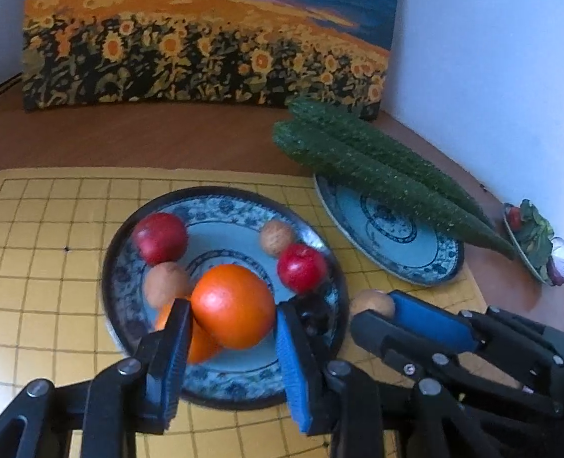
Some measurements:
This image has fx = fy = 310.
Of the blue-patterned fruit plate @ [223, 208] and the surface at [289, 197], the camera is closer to the blue-patterned fruit plate @ [223, 208].
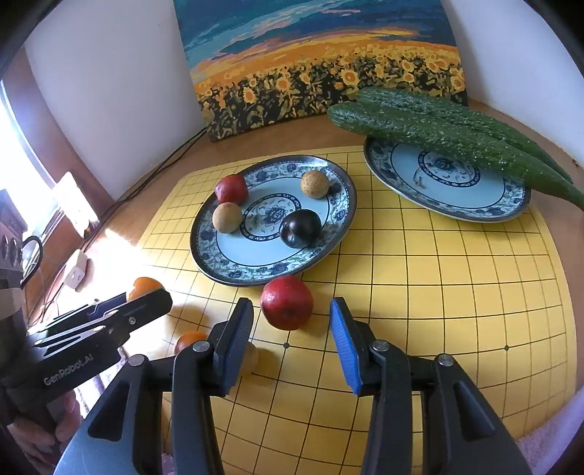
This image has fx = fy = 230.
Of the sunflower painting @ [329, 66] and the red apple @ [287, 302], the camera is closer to the red apple.
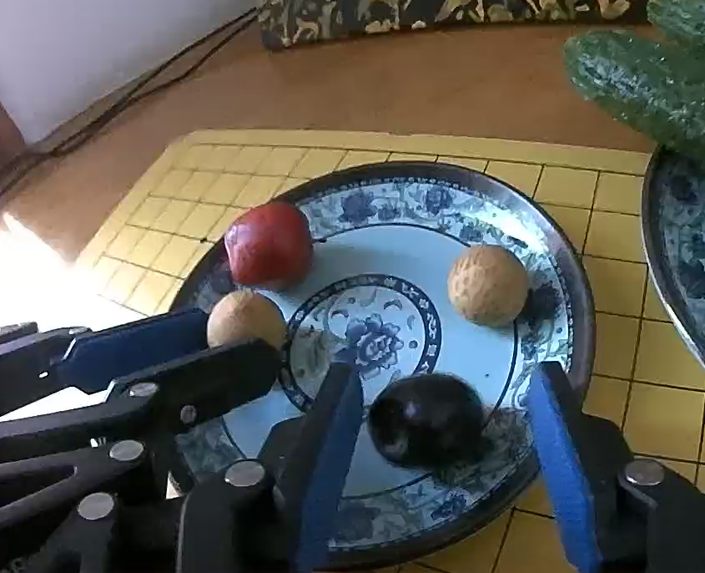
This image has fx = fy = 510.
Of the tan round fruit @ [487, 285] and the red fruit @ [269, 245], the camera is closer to the tan round fruit.
